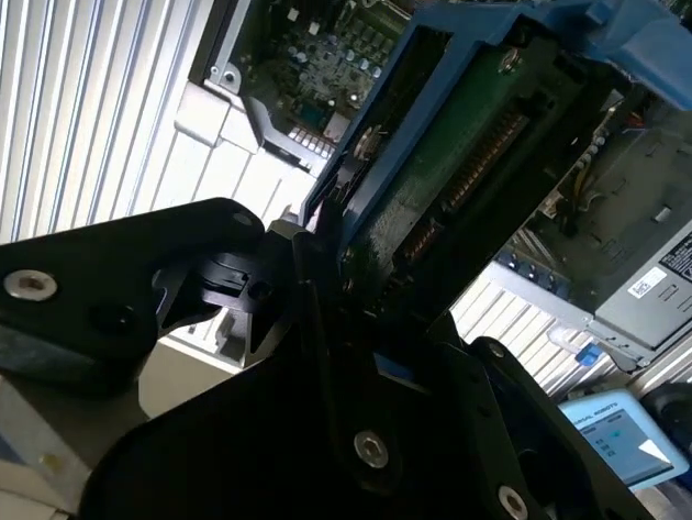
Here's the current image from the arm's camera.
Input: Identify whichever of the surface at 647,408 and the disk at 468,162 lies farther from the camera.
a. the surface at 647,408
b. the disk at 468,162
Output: a
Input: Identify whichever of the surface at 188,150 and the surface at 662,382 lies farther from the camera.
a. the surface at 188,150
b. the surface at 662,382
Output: b
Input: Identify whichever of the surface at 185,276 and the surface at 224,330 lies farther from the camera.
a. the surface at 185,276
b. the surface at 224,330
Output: b
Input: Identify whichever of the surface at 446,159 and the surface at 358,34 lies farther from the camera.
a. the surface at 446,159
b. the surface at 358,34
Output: b
